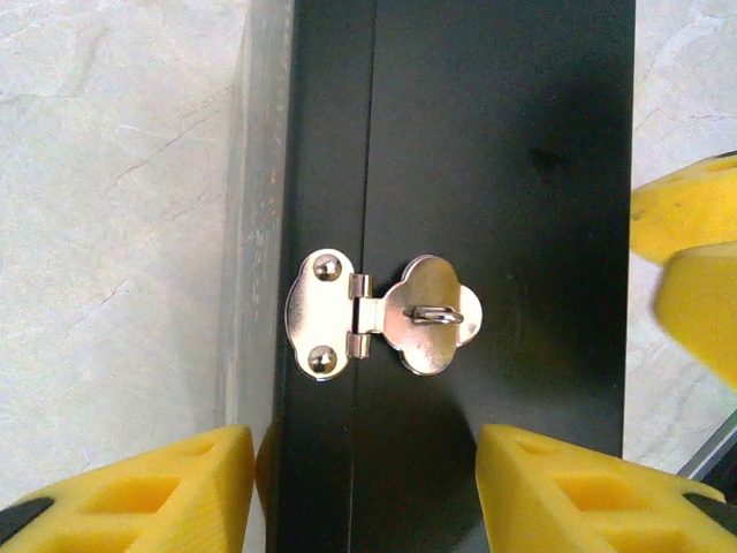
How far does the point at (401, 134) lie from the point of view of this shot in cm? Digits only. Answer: 9
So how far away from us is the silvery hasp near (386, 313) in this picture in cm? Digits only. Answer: 8
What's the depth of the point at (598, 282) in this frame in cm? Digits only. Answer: 11
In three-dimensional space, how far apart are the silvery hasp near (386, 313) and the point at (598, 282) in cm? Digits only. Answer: 6
